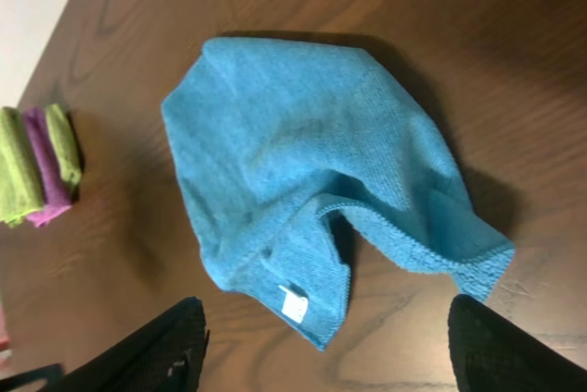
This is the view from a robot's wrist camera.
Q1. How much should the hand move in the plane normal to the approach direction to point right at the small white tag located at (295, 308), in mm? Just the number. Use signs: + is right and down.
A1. [-22, 130]

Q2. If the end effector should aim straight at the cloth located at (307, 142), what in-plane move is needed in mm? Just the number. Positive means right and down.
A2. [-10, -7]

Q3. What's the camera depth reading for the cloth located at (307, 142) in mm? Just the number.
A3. 229

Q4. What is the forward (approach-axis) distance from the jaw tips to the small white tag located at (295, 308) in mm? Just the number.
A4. 147

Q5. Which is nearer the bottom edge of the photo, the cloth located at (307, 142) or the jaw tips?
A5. the jaw tips

